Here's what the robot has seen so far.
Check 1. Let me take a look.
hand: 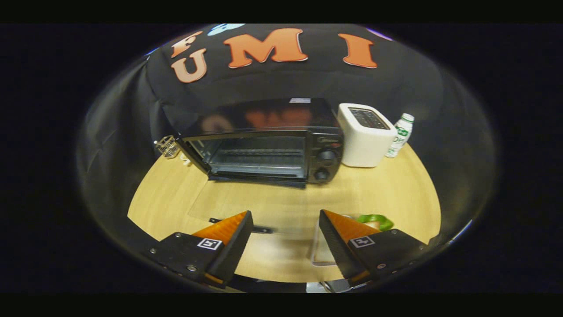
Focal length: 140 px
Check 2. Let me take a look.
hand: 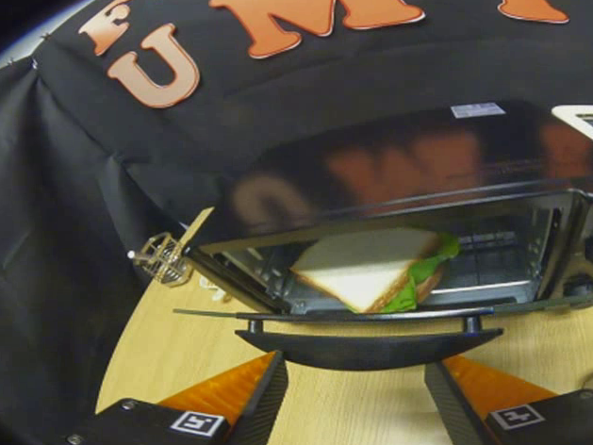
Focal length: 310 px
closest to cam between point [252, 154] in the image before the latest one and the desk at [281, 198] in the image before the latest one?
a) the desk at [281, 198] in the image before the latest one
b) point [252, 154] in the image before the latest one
a

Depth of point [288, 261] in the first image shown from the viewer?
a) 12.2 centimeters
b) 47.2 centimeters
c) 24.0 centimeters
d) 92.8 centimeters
c

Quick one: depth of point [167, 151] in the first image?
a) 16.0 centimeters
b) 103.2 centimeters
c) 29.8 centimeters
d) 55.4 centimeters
d

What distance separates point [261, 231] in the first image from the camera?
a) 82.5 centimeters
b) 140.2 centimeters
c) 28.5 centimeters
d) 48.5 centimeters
c

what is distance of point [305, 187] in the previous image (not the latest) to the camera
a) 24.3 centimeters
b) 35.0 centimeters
b

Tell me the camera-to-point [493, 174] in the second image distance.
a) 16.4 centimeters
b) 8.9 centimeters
a

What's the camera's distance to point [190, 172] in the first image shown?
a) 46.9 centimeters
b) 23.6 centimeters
a

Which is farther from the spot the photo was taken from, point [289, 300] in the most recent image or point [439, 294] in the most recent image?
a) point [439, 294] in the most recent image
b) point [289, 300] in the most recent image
b

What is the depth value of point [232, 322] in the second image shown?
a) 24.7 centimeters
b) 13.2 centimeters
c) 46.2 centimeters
c

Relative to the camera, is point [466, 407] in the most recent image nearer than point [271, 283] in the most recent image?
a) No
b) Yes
b

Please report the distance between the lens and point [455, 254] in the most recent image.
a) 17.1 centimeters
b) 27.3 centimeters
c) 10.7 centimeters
b

